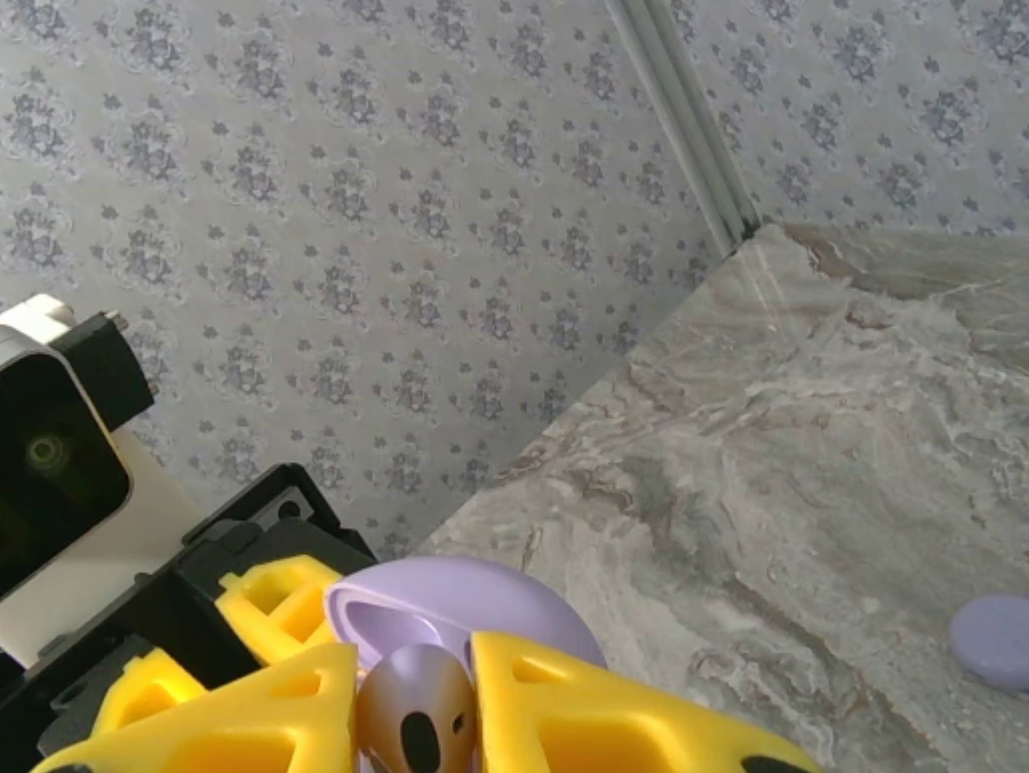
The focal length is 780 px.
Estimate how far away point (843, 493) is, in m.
0.529
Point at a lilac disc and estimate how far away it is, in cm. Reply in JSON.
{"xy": [997, 629], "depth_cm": 39.4}
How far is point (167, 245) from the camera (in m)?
0.666
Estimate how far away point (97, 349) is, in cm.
16.6
